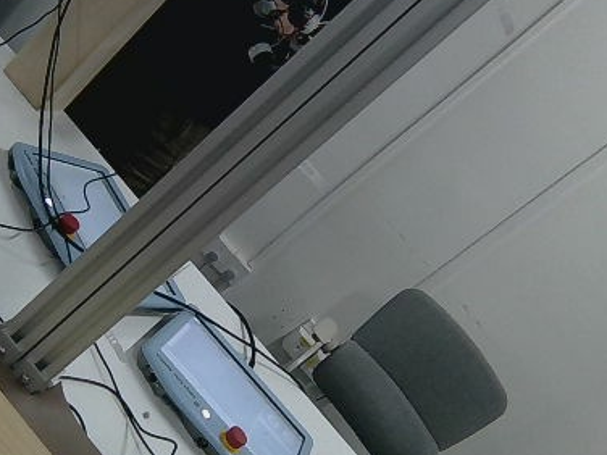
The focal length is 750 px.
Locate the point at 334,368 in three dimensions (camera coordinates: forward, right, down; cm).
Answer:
(211.9, 8.8, 40.1)

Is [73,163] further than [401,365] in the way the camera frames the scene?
No

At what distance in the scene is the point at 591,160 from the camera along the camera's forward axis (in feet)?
7.792

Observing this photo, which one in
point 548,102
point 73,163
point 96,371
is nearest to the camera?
point 96,371

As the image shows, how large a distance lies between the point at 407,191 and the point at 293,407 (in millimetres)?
1350

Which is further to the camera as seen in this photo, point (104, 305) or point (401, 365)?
point (401, 365)

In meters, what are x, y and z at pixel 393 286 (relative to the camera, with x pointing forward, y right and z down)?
(2.570, 0.301, 0.201)

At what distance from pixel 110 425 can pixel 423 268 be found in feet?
5.891

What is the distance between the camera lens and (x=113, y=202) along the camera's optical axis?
3.876ft

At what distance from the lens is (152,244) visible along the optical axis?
58.0cm

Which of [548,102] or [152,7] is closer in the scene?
[152,7]

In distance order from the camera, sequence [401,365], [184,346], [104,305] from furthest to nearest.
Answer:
[401,365] > [184,346] > [104,305]

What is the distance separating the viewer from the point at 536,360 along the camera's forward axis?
2.537 meters

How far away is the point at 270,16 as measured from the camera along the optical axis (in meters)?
1.316

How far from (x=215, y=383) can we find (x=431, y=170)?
155.4 cm

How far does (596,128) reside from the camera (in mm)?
2353

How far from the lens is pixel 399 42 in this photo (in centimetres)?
52.2

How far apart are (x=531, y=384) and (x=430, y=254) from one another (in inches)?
21.86

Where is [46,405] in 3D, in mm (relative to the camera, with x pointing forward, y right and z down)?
(626, -223, 155)

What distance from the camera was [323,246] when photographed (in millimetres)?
2579

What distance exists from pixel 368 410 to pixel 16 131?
1325 millimetres

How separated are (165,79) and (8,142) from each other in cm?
52.1

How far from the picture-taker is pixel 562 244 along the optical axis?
2.443 metres
